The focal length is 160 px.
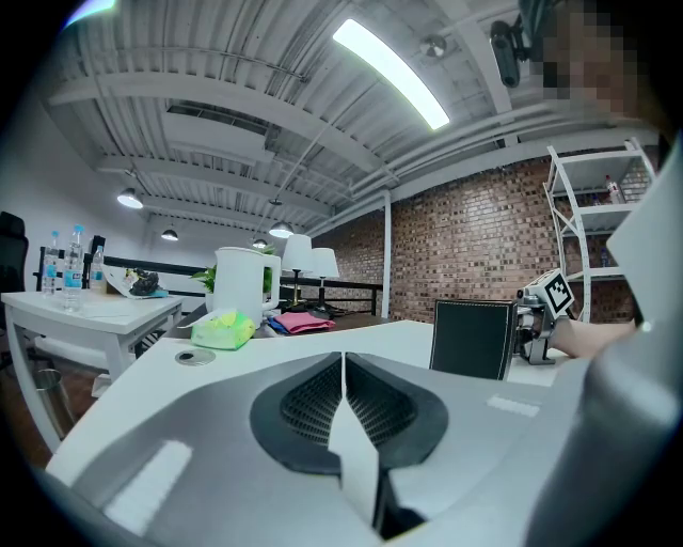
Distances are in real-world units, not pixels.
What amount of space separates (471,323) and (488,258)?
6.410 ft

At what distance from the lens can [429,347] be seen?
0.332 m

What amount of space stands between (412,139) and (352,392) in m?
2.914

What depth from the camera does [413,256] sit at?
2217mm

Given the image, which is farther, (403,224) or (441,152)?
(403,224)

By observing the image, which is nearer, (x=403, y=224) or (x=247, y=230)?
(x=403, y=224)

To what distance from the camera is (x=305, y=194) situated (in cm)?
369.9

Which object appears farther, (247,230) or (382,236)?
(247,230)

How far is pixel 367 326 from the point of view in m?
0.565

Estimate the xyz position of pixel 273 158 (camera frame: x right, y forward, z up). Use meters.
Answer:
(-1.092, 2.165, 1.850)

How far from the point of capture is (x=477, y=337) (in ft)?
0.472

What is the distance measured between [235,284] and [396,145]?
112.16 inches

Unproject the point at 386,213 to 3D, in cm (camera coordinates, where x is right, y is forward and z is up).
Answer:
(77.5, 260.7, 103.0)

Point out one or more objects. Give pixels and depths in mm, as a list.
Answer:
- pen holder [472, 339]: 149 mm

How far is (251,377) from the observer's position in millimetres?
66

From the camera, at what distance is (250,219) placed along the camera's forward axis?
4.407m

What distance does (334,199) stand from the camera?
12.509ft

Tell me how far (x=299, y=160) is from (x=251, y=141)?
744mm
